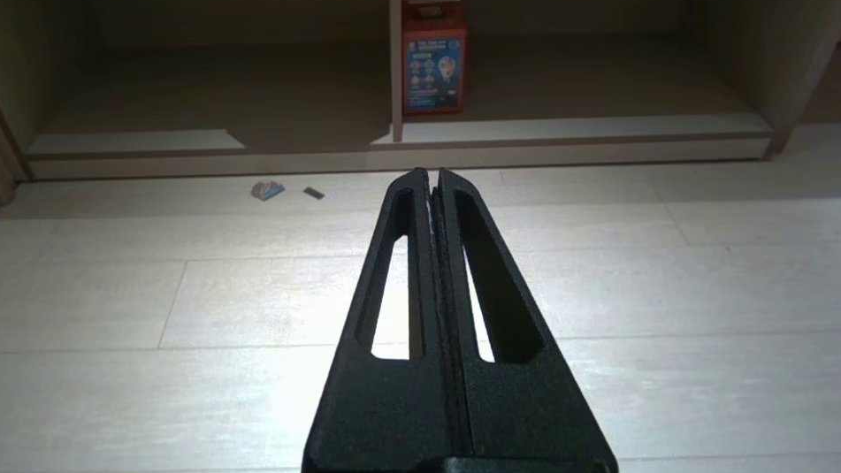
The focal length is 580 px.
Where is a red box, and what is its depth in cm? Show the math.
Location: (435, 30)
Edges: (435, 3), (435, 112)
Size in the image = 112 - 3 = 109 px
Real size ≈ 22.6 cm
Depth = focal length * real size / size in the image = 580 * 22.6 / 109 = 120.3 cm
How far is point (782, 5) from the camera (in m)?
1.157
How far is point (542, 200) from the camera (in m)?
1.161
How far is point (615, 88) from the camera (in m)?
1.329
